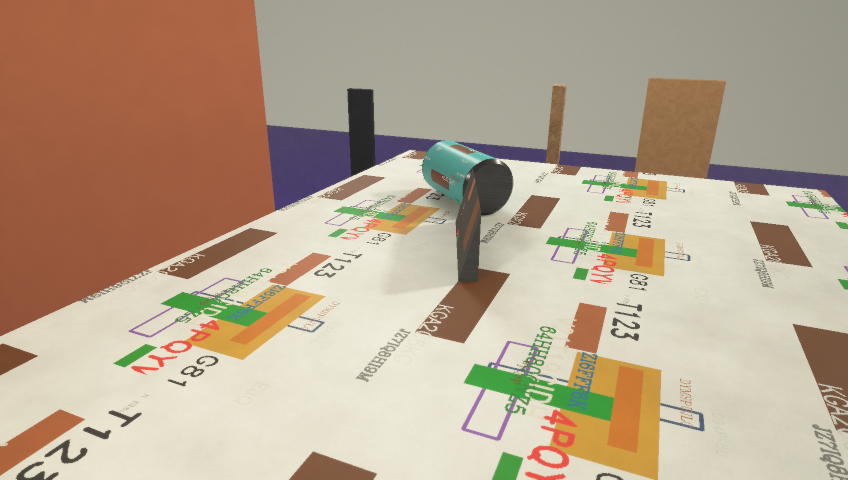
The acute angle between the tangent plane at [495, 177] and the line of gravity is 0°.
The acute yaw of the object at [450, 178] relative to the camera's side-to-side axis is 66°.
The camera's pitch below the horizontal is 21°.
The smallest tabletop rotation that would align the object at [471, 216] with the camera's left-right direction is 88°.
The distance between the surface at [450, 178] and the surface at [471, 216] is 15 cm.
